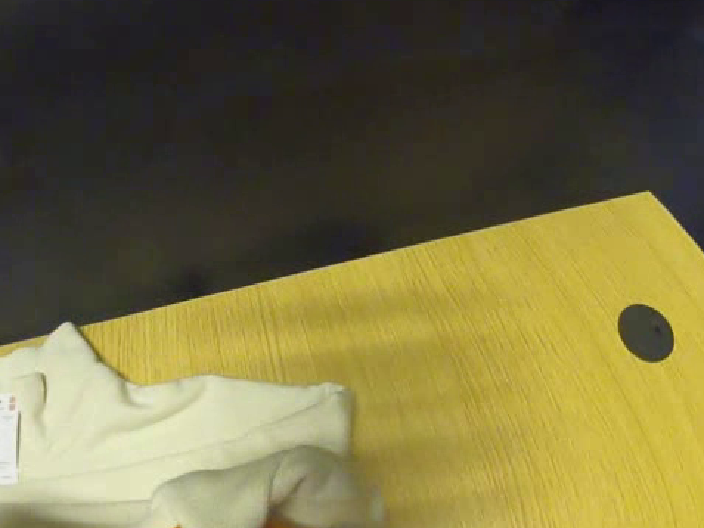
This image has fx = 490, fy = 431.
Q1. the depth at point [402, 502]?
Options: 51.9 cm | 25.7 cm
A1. 25.7 cm

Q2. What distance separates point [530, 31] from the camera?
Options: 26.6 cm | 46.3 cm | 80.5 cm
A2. 26.6 cm

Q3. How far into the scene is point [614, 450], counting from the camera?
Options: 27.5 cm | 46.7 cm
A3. 27.5 cm

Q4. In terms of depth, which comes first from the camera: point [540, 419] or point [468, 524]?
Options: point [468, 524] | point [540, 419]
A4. point [468, 524]

